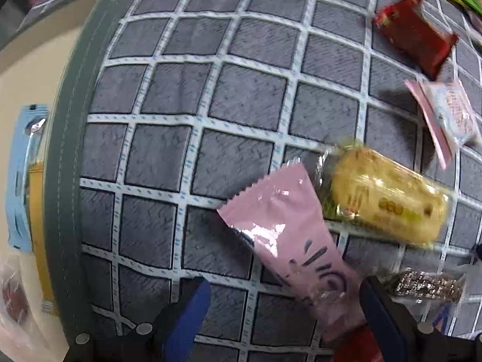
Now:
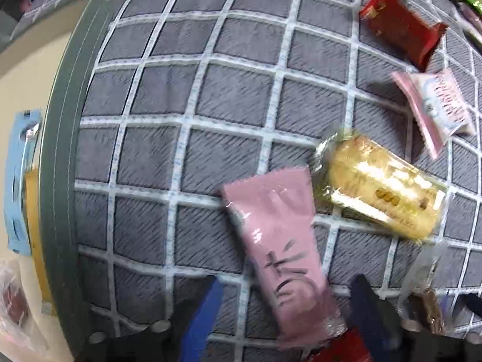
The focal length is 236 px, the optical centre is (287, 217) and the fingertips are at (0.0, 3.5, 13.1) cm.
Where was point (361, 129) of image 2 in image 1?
[372, 137]
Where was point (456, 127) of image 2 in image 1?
[465, 136]
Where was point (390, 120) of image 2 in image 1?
[401, 128]
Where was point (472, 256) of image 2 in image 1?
[475, 265]
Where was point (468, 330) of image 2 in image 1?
[476, 334]
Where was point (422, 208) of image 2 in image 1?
[426, 217]
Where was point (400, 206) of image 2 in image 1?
[404, 215]
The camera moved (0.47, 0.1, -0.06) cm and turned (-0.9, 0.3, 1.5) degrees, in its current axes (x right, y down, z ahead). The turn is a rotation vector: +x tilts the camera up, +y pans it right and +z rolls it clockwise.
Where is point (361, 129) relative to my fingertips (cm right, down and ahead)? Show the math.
In image 1: (372, 137)
Lens distortion: too large to triangulate
Depth by eye ≈ 12.5 cm
Right of the camera ≈ 4.3 cm
Down from the camera ≈ -5.1 cm
From the fingertips = (right, down, depth) − fingertips = (4.3, -5.1, 12.5) − (0.0, 3.5, 13.1) = (4.3, -8.6, -0.6) cm
If I closed now, would that point be between the fingertips? no
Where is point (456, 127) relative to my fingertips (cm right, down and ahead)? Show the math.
In image 1: (465, 136)
Lens distortion: too large to triangulate
Depth by eye ≈ 12.6 cm
Right of the camera ≈ 12.0 cm
Down from the camera ≈ -6.4 cm
From the fingertips = (right, down, depth) − fingertips = (12.0, -6.4, 12.6) − (0.0, 3.5, 13.1) = (12.0, -9.9, -0.5) cm
If I closed now, would that point be between the fingertips? no
